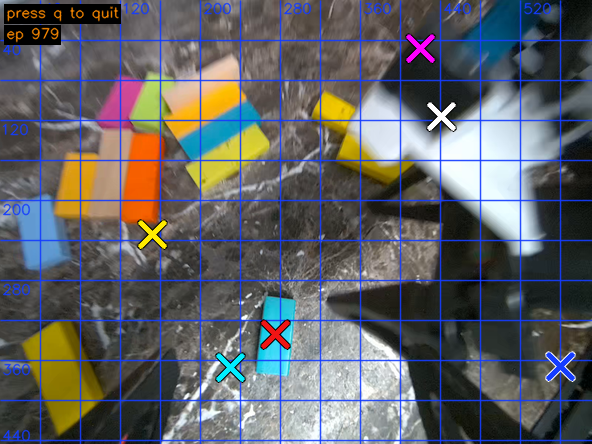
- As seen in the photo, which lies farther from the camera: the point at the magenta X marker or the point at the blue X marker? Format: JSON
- {"value": "point at the blue X marker"}
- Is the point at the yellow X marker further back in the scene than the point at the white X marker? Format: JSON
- {"value": true}
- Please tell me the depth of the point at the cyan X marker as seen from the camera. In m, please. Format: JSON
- {"value_m": 0.229}
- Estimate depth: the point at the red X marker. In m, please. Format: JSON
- {"value_m": 0.227}
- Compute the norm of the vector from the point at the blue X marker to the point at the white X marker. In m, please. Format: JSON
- {"value_m": 0.328}
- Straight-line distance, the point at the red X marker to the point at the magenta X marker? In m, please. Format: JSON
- {"value_m": 0.216}
